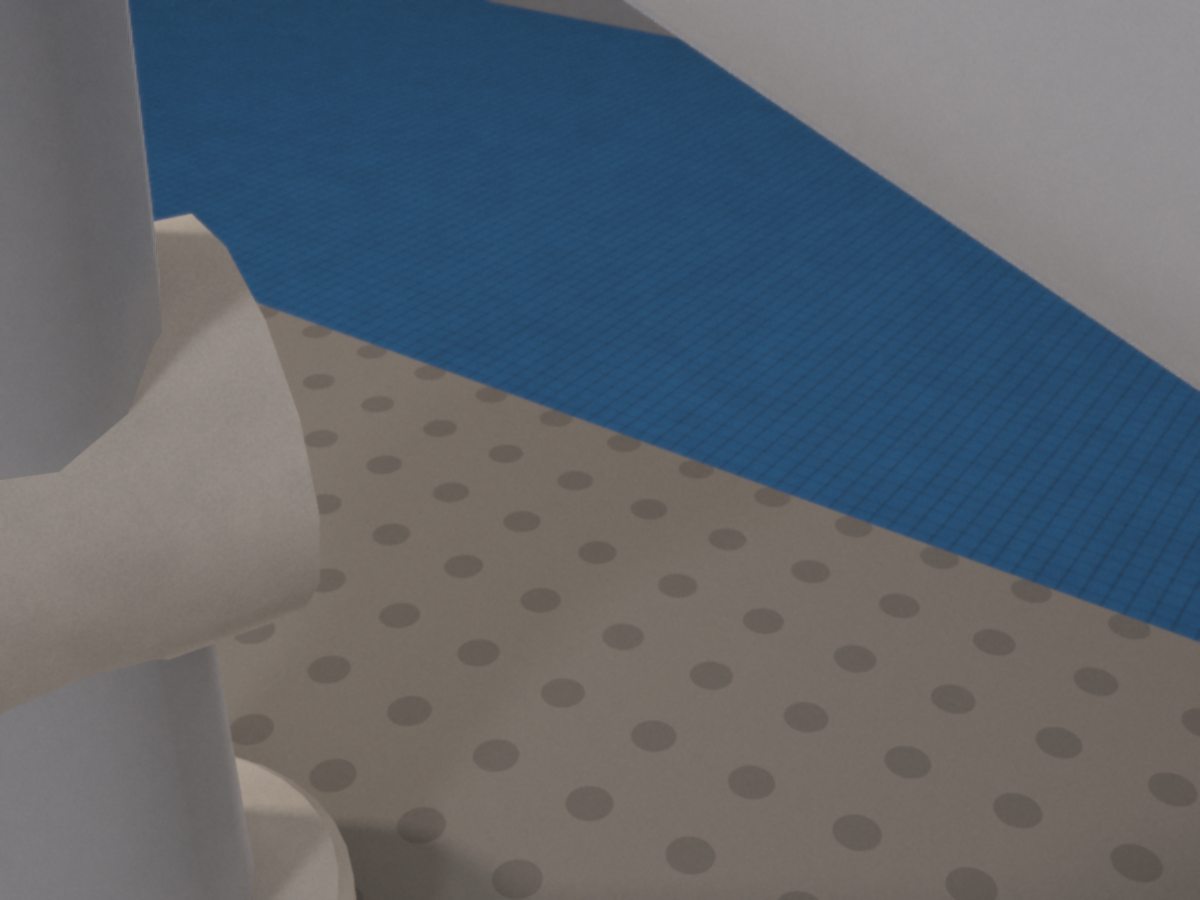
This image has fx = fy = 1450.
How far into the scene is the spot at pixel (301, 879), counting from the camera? 42 cm
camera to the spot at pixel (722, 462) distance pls 198 cm
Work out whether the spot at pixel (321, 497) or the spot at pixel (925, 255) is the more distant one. the spot at pixel (925, 255)
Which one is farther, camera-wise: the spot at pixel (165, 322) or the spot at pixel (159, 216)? the spot at pixel (159, 216)
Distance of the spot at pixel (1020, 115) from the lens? 14 cm
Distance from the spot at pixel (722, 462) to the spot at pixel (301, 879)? 158 cm
